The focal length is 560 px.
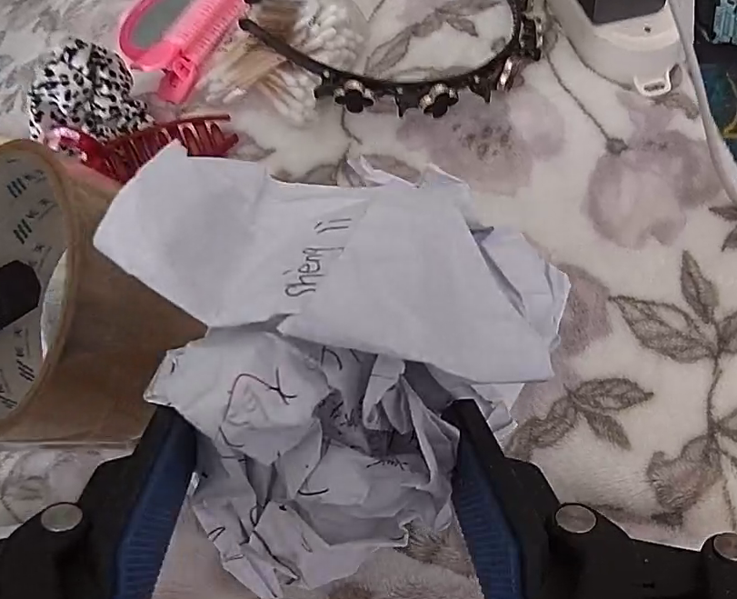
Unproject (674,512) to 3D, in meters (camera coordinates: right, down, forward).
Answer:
(0.109, 0.075, 0.165)

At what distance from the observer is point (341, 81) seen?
0.222 m

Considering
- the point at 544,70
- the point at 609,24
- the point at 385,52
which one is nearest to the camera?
the point at 609,24

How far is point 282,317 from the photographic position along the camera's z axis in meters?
0.097

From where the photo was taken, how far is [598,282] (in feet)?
0.652

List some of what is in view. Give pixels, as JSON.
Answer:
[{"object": "crumpled paper", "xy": [338, 350]}]

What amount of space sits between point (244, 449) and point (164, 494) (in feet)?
0.059

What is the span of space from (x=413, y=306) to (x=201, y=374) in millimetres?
40

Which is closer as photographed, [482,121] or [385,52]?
[482,121]

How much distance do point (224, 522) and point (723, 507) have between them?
168 mm

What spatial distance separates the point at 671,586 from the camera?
0.066 m

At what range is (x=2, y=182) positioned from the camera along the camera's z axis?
0.434 ft

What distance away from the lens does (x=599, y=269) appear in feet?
0.657

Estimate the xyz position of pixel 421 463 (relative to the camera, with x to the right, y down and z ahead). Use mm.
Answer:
(11, 33, 108)

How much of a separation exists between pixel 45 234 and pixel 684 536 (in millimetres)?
240

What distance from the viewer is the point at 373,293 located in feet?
0.327

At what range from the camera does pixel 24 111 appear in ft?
1.057

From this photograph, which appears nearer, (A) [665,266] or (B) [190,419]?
(B) [190,419]
